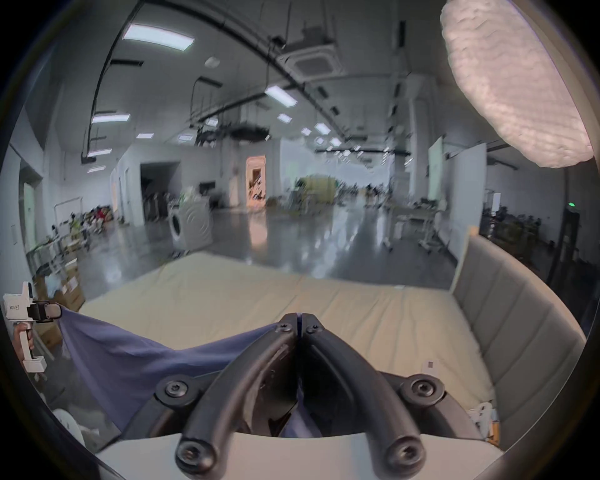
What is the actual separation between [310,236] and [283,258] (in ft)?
3.778

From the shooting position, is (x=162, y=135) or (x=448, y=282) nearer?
(x=448, y=282)

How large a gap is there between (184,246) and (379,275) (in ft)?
9.572

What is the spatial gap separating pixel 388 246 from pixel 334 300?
2.435 m

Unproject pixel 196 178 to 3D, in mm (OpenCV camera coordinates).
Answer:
(-4527, -2692, 6613)

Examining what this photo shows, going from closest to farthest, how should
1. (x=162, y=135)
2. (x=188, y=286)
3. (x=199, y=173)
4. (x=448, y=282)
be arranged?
(x=188, y=286) < (x=448, y=282) < (x=162, y=135) < (x=199, y=173)

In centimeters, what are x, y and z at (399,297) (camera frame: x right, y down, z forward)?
(51.9, 30.0, 80.5)

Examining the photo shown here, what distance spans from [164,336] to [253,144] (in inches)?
320.93

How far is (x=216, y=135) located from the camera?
6328mm

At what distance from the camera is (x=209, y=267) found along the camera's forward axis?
1.161 metres

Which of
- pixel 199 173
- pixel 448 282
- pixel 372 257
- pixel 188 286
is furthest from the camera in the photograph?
pixel 199 173

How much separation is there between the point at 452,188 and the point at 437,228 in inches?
46.76

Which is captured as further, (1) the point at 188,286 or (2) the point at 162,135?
(2) the point at 162,135

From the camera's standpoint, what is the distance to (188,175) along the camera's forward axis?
6.253 meters

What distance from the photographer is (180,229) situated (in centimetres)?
243.6

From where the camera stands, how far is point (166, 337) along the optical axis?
520mm

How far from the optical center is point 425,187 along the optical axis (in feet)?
14.808

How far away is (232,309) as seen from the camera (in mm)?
752

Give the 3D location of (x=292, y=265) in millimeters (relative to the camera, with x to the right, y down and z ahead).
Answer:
(-106, 336, 2343)

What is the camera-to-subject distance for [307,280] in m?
1.027

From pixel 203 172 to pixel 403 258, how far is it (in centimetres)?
808.6

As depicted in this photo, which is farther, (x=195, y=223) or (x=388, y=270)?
(x=195, y=223)

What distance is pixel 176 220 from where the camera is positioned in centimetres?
249.1
